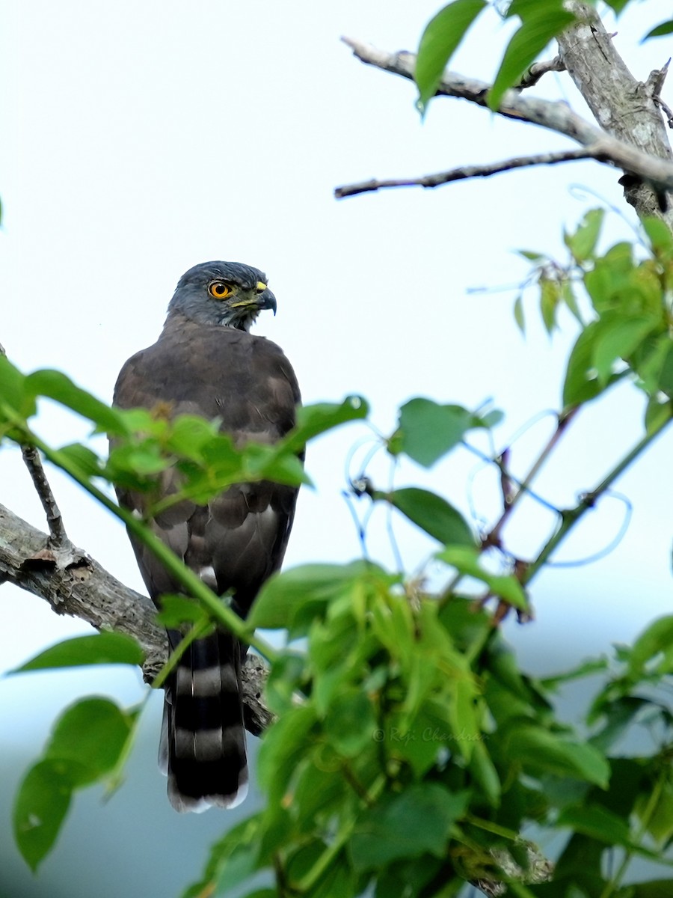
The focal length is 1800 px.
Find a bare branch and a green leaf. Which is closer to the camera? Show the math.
Bare branch: pixel (466, 172), depth ≈ 133.1 cm
Green leaf: pixel (306, 592), depth ≈ 111.9 cm
Comparison: 111.9 < 133.1
Answer: green leaf
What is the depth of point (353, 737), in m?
1.088
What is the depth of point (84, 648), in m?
1.172
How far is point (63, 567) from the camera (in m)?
1.958
